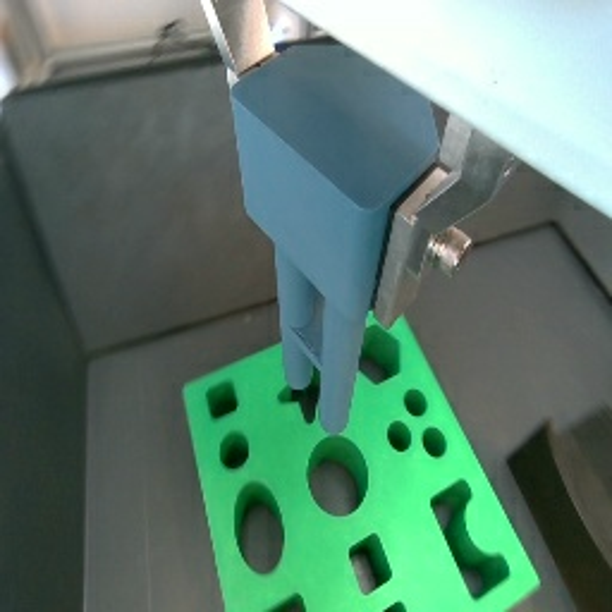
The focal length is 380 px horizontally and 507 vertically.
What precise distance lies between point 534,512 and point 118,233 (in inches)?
18.61

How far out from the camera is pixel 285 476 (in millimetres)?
318

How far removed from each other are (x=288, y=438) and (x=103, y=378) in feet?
0.720

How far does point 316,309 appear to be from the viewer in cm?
20.5

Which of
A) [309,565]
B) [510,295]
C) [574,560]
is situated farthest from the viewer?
[510,295]

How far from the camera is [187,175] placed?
0.412 meters

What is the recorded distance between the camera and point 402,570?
0.289 m

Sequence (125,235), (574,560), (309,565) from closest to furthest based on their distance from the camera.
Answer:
(309,565) < (574,560) < (125,235)

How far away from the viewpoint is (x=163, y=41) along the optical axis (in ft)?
2.546

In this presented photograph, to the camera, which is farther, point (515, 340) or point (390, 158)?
point (515, 340)

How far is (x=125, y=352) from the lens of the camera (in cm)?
42.5

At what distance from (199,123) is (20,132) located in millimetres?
174

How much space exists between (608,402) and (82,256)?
59.1 cm

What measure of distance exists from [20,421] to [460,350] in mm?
442

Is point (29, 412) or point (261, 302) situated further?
point (261, 302)

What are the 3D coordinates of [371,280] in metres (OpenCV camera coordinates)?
(0.026, -0.007, 0.133)

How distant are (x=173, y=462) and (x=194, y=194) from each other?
0.215 m

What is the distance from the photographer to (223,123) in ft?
1.351

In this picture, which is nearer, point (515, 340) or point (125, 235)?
point (125, 235)

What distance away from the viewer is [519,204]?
20.24 inches

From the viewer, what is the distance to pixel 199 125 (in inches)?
16.02

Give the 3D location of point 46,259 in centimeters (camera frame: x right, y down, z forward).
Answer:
(-26.7, -3.9, 39.2)

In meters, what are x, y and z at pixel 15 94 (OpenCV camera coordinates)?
(-0.282, -0.160, 0.369)
